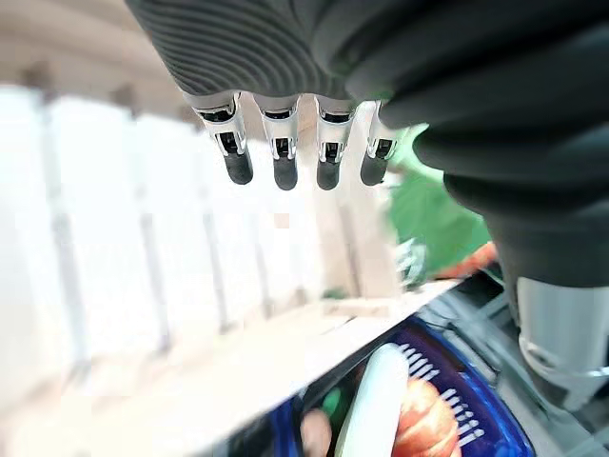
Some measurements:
Give the depth of the spot at (221, 28) relative to the camera. Measure in centimeters. Use a full sentence. The distance from the camera to the spot at (221, 28) is 6.3 centimetres.
Estimate how far from the lens the spot at (517, 266) is. Measure in centimeters. Tell me briefly. The depth at the spot at (517, 266) is 8.9 centimetres.
How long would a straight line from the spot at (229, 147) to the spot at (221, 28) be? Measure in centimeters. Use a full sentence. A string stretched from the spot at (229, 147) to the spot at (221, 28) would measure 7.8 centimetres.
Depth of the spot at (343, 288) from the viewer? Measure in centimeters. Use a full sentence. In camera coordinates, the spot at (343, 288) has a depth of 54.4 centimetres.
